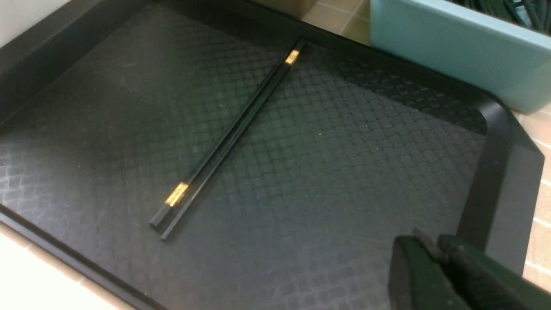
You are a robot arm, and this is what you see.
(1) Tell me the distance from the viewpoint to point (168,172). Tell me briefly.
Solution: In this image, the depth of point (168,172) is roughly 313 millimetres.
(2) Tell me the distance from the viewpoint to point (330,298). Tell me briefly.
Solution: In this image, the depth of point (330,298) is roughly 267 millimetres.
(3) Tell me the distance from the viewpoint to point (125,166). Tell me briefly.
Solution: In this image, the depth of point (125,166) is roughly 314 millimetres.
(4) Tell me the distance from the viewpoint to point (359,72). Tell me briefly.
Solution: In this image, the depth of point (359,72) is roughly 383 millimetres.
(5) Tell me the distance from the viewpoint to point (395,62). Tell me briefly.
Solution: In this image, the depth of point (395,62) is roughly 377 millimetres.
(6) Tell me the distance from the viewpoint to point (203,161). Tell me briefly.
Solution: In this image, the depth of point (203,161) is roughly 316 millimetres.
